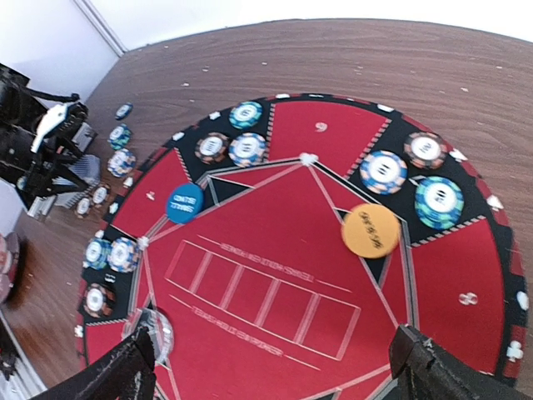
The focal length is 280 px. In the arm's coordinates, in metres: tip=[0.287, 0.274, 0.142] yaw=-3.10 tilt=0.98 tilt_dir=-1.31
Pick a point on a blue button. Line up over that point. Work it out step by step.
Blue button: at (186, 202)
Where the gripper would land: (326, 346)
Gap right in the image ≈ -0.139 m
Gap up in the image ≈ 0.151 m
Image right, in the arm's axes = (cos(yaw), sin(yaw)) = (cos(-3.10), sin(-3.10)) = (-0.999, -0.042)
Image up, in the arm's axes = (-sin(yaw), cos(yaw)) = (0.042, -0.999)
Move = gap right · image right + gap up · image up = -0.139 · (-0.999, -0.042) + 0.151 · (0.042, -0.999) = (0.145, -0.145) m
Goal = tip + move = (0.287, 0.274) + (0.145, -0.145) = (0.432, 0.129) m
Length of the move = √(0.145² + (-0.145)²) = 0.205 m
Lined up already (within 0.02 m)? 0.205 ≥ 0.02, so no
